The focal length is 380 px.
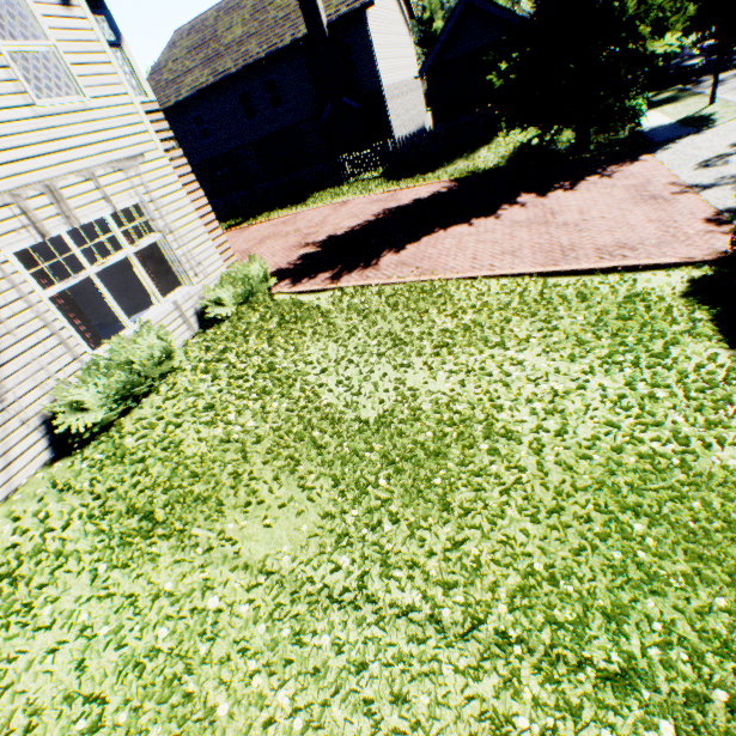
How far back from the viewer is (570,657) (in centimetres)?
297

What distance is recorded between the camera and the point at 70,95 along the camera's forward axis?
273 inches

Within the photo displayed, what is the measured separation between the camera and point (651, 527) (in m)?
3.67

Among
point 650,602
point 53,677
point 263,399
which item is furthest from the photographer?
point 263,399

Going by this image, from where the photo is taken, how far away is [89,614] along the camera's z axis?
3781mm

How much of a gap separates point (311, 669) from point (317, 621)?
36cm

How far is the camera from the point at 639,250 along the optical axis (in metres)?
8.21

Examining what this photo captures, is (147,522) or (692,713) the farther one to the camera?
(147,522)

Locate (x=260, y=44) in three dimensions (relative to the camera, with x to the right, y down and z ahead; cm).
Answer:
(-627, -1875, 2236)

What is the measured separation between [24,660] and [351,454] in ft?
12.3

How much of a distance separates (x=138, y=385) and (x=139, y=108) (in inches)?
226

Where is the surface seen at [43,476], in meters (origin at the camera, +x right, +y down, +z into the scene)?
(-4.68, 1.57, 5.43)

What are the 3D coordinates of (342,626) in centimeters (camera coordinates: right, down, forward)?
(-23, 231, 339)

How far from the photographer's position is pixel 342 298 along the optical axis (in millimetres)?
9105

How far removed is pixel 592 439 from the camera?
452cm

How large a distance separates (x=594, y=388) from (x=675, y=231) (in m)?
5.99

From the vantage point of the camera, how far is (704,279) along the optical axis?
22.7ft

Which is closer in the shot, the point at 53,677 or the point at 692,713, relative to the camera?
the point at 692,713

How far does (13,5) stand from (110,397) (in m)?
6.55

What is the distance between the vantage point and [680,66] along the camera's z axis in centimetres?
2103

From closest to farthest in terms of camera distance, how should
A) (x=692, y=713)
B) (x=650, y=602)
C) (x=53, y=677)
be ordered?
(x=692, y=713) < (x=650, y=602) < (x=53, y=677)

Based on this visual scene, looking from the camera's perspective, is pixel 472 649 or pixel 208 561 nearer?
pixel 472 649

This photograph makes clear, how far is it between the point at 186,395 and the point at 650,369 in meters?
6.86
